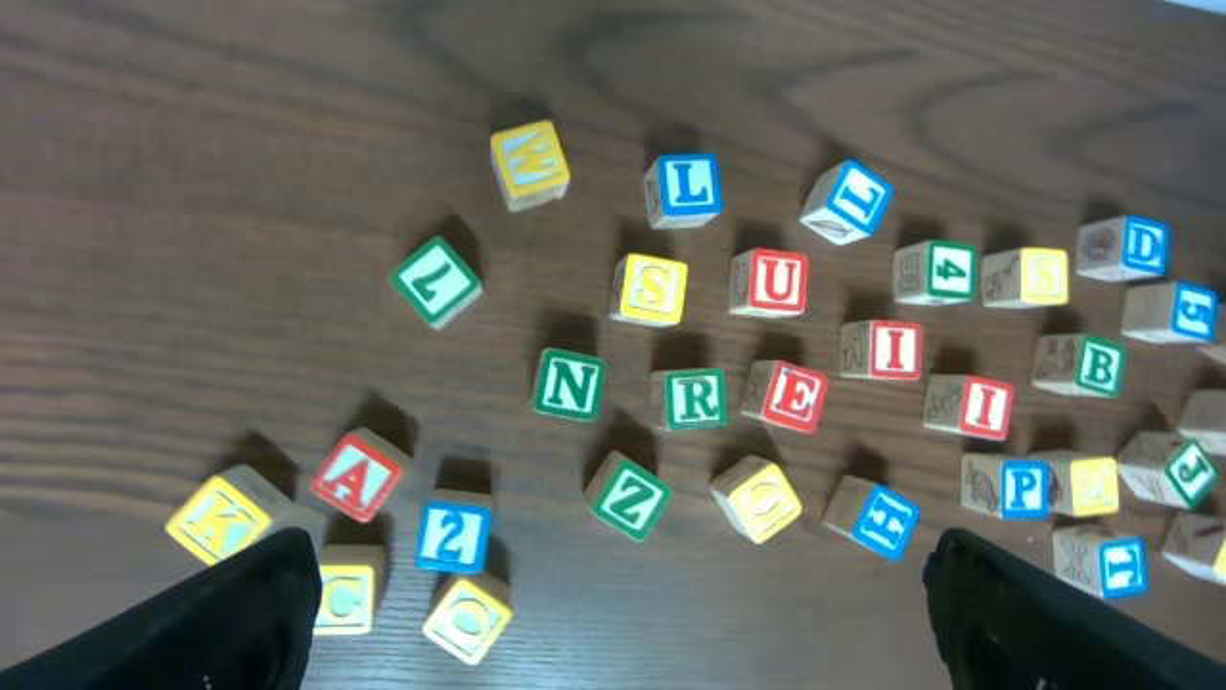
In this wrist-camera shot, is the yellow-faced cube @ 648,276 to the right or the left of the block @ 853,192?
left
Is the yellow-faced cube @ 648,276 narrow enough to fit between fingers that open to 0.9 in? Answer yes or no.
no
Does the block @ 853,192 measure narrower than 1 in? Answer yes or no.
no
